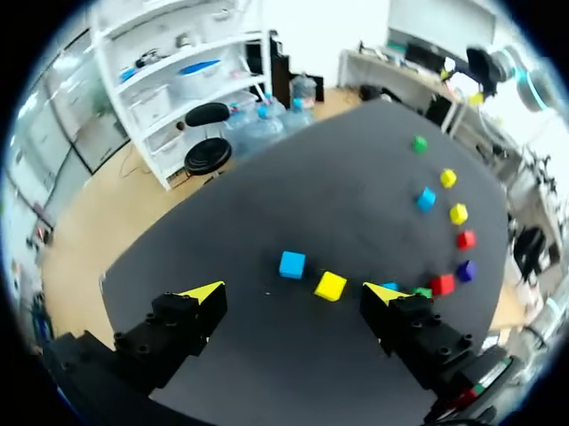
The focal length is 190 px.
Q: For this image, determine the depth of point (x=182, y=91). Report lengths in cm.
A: Its depth is about 98.2 cm.
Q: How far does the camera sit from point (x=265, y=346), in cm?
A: About 20.7 cm from the camera.
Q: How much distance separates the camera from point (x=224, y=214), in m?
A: About 0.318 m from the camera.
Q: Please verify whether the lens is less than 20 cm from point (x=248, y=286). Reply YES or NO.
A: NO.
